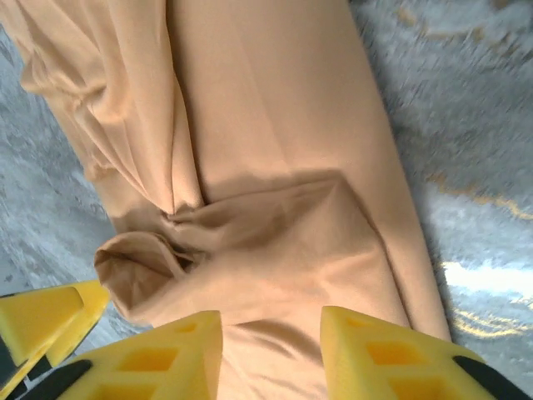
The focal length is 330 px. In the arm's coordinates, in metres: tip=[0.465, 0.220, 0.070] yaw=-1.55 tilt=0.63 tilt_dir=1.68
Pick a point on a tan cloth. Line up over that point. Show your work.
Tan cloth: pixel (225, 124)
Spot straight below the gripper: (323, 263)
Error right in the image ≈ -0.046 m
Error up in the image ≈ 0.043 m
Image right, in the arm's axes = (cos(yaw), sin(yaw)) = (cos(-1.55), sin(-1.55)) = (0.021, -1.000)
Image up, in the arm's axes = (-sin(yaw), cos(yaw)) = (1.000, 0.021)
Move = error right × image right + error up × image up = -0.046 × (0.021, -1.000) + 0.043 × (1.000, 0.021) = (0.042, 0.047) m
Target = tip + move = (0.465, 0.220) + (0.042, 0.047) = (0.507, 0.267) m
Length of the move = √(0.042² + 0.047²) = 0.063 m
Already lined up (within 0.02 m)? 0.063 ≥ 0.02, so no
